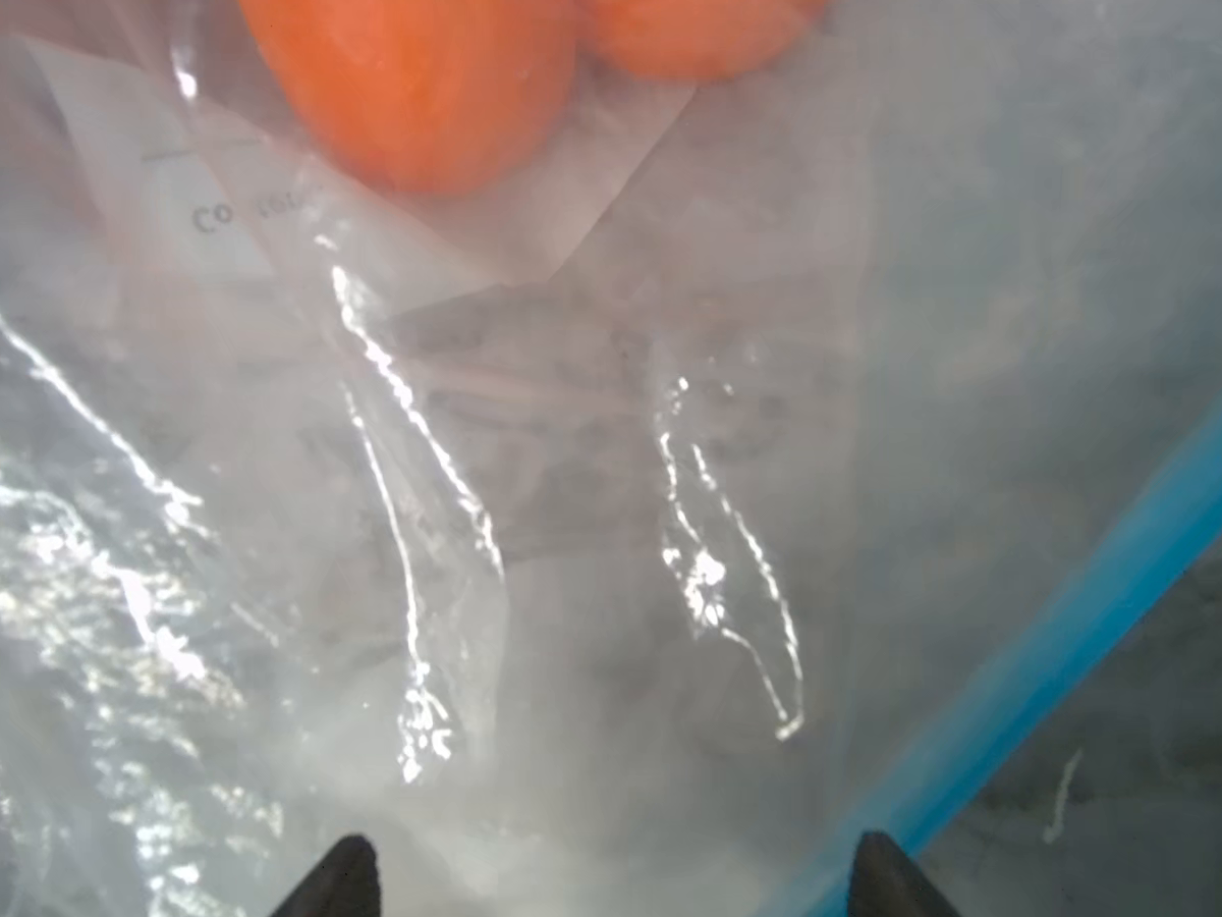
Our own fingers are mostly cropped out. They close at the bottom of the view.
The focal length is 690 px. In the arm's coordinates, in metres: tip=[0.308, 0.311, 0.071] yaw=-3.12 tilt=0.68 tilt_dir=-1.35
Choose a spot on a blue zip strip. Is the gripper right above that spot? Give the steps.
Blue zip strip: at (1130, 551)
Going straight down, the gripper lands at: (656, 788)
Error right in the picture ≈ 0.098 m
Error up in the picture ≈ 0.046 m
Picture right, in the arm's axes = (cos(yaw), sin(yaw)) = (cos(-3.12), sin(-3.12)) = (-1.000, -0.022)
Picture up, in the arm's axes = (-sin(yaw), cos(yaw)) = (0.022, -1.000)
Move = error right * picture right + error up * picture up = 0.098 * (-1.000, -0.022) + 0.046 * (0.022, -1.000) = (-0.097, -0.048) m
Target = tip + move = (0.308, 0.311) + (-0.097, -0.048) = (0.211, 0.263) m
Length of the move = sqrt((-0.097)^2 + (-0.048)^2) = 0.108 m
Lined up (within 0.02 m)? 0.108 >= 0.02, so no
